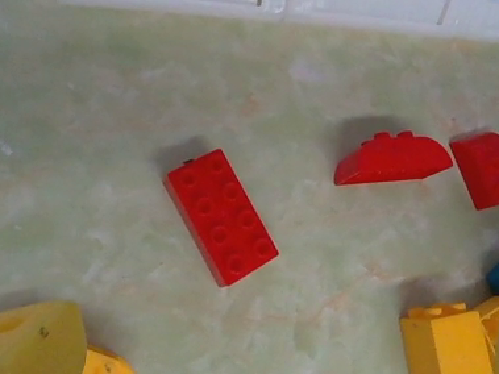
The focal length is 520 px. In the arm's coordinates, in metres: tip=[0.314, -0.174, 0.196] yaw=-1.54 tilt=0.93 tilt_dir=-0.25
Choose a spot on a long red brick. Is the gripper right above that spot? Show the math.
Long red brick: at (221, 217)
Spot straight below the gripper: (163, 317)
Offset right in the image ≈ 0.021 m
Offset up in the image ≈ 0.047 m
Image right, in the arm's axes = (cos(yaw), sin(yaw)) = (cos(-1.54), sin(-1.54)) = (0.031, -1.000)
Image up, in the arm's axes = (-sin(yaw), cos(yaw)) = (1.000, 0.031)
Move = offset right × image right + offset up × image up = 0.021 × (0.031, -1.000) + 0.047 × (1.000, 0.031) = (0.048, -0.020) m
Goal = tip + move = (0.314, -0.174) + (0.048, -0.020) = (0.362, -0.194) m
Length of the move = √(0.048² + (-0.020)²) = 0.052 m
Lined up (within 0.02 m)? 0.052 ≥ 0.02, so no
